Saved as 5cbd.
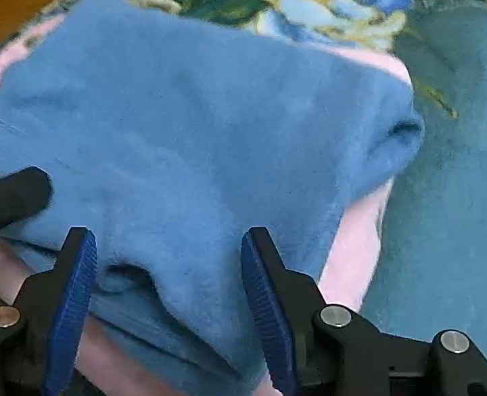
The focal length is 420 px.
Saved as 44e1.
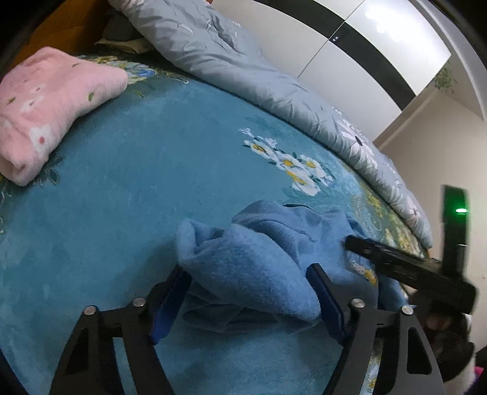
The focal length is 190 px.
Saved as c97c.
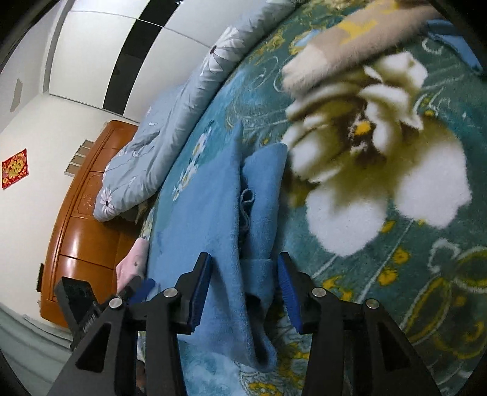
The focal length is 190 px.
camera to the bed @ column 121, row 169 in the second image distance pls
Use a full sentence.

The camera sees the bed @ column 121, row 169 in the second image at a depth of 167 mm.

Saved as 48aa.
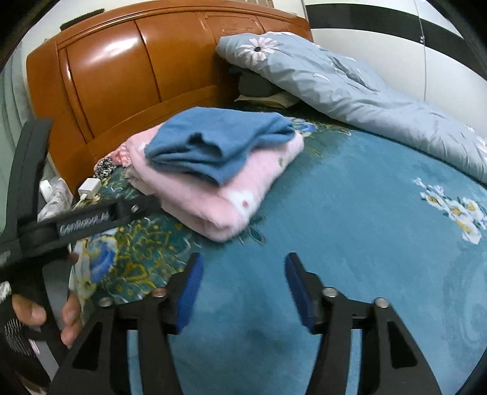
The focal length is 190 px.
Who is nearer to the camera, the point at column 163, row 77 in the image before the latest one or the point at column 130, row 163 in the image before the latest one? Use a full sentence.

Comparing the point at column 163, row 77 in the image before the latest one with the point at column 130, row 163 in the image before the latest one, the nearer to the camera is the point at column 130, row 163 in the image before the latest one.

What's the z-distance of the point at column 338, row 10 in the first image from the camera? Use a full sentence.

The point at column 338, row 10 in the first image is at a depth of 360 mm.

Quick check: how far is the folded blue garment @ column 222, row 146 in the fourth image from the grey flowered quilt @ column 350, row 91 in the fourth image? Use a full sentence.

A string stretched from the folded blue garment @ column 222, row 146 in the fourth image to the grey flowered quilt @ column 350, row 91 in the fourth image would measure 526 mm.

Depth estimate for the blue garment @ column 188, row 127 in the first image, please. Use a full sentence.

The camera sees the blue garment @ column 188, row 127 in the first image at a depth of 182 mm.

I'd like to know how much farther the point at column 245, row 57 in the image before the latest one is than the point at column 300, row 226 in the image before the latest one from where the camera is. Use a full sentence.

The depth gap between the point at column 300, row 226 in the image before the latest one and the farther point at column 245, row 57 in the image before the latest one is 247 mm.

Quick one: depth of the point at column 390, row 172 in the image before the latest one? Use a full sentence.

Seen from the camera, the point at column 390, row 172 in the image before the latest one lies at a depth of 73 mm.

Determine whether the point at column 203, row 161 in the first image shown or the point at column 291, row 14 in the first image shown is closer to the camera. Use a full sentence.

Comparing how far the point at column 203, row 161 in the first image shown and the point at column 291, row 14 in the first image shown are from the camera, the nearer is the point at column 203, row 161 in the first image shown.

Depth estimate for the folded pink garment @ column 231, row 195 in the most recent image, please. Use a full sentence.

Seen from the camera, the folded pink garment @ column 231, row 195 in the most recent image lies at a depth of 193 mm.

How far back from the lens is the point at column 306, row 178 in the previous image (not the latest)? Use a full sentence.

Seen from the camera, the point at column 306, row 178 in the previous image (not the latest) lies at a depth of 124 mm.

